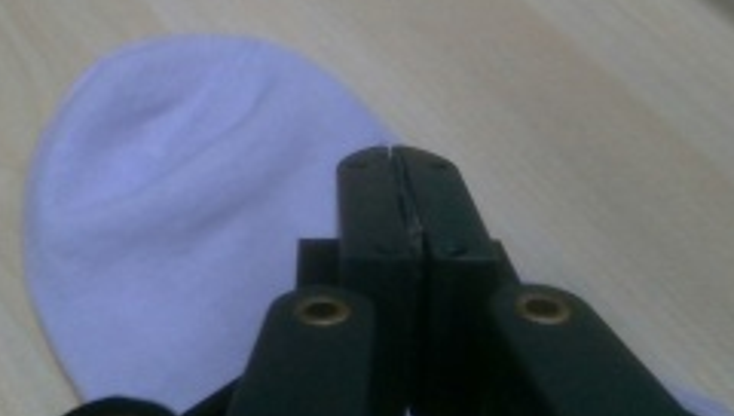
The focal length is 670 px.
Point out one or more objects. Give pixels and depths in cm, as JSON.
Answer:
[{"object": "pale lilac sock", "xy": [172, 203], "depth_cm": 15.0}]

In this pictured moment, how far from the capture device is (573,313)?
0.065 metres

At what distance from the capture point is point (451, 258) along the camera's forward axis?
0.071 meters

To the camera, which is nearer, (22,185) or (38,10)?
(22,185)

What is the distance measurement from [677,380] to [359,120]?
87mm

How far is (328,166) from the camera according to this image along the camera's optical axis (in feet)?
0.510

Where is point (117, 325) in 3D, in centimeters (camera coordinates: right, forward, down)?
(-5.2, 13.9, 2.5)

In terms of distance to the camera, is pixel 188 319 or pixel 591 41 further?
pixel 591 41

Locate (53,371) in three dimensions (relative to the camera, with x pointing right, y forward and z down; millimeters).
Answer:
(-64, 135, 33)

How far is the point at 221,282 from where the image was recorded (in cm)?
14.3

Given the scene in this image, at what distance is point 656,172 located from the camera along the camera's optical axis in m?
0.158

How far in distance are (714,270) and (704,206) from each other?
0.015 meters

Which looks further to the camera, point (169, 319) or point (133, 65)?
point (133, 65)

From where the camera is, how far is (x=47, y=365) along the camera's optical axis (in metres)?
0.136

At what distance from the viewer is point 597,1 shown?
17.9 cm

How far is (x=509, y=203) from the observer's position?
0.505ft

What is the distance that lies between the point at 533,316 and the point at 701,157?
0.380 feet
